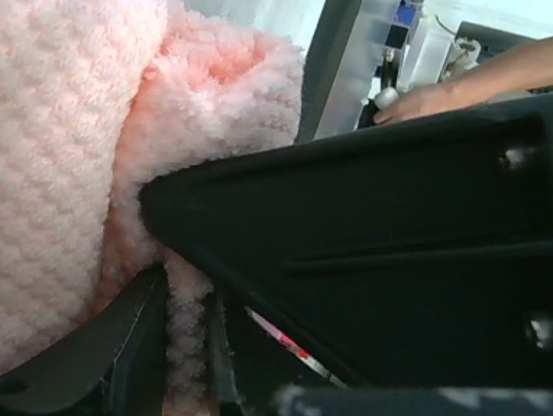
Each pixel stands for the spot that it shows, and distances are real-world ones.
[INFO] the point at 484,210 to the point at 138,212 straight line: 7.1 cm
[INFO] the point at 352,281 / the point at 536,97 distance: 4.6 cm
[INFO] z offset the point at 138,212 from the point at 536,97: 2.9 cm
